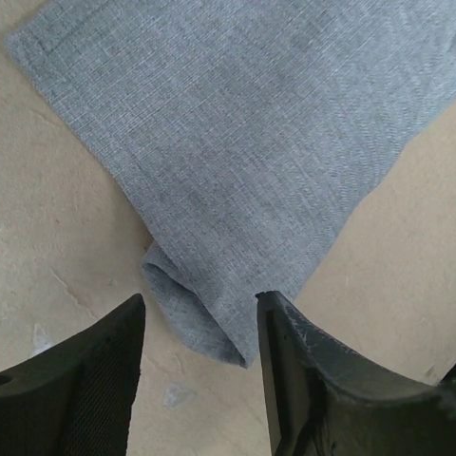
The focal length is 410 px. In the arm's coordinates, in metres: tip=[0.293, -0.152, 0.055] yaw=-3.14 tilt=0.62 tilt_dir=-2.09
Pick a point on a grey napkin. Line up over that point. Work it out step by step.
Grey napkin: at (247, 106)
Going straight down, the gripper lands at: (194, 280)
Gap right in the image: about 0.024 m
Gap up in the image: about 0.068 m
Image right, in the arm's axes = (cos(yaw), sin(yaw)) = (cos(-3.14), sin(-3.14)) = (-1.000, -0.002)
Image up, in the arm's axes = (-sin(yaw), cos(yaw)) = (0.002, -1.000)
Move = gap right * image right + gap up * image up = 0.024 * (-1.000, -0.002) + 0.068 * (0.002, -1.000) = (-0.024, -0.068) m
New position = tip + move = (0.293, -0.152) + (-0.024, -0.068) = (0.269, -0.220) m
Distance to move = sqrt((-0.024)^2 + (-0.068)^2) = 0.072 m
Lined up before moving (within 0.02 m)? 0.072 >= 0.02, so no
